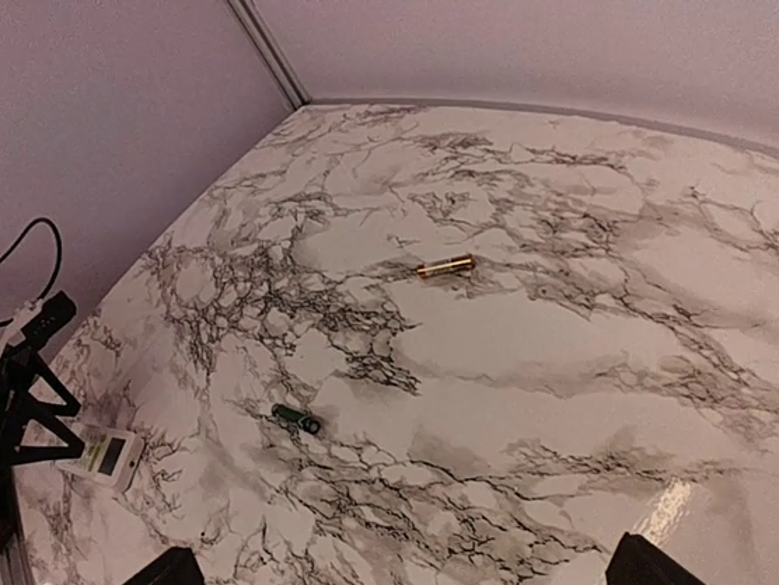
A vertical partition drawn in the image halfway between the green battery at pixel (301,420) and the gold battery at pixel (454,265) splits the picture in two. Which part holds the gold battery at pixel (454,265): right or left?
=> right
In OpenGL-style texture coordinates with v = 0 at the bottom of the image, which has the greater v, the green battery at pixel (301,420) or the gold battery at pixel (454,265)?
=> the gold battery
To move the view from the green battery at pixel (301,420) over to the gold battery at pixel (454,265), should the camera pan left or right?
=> right
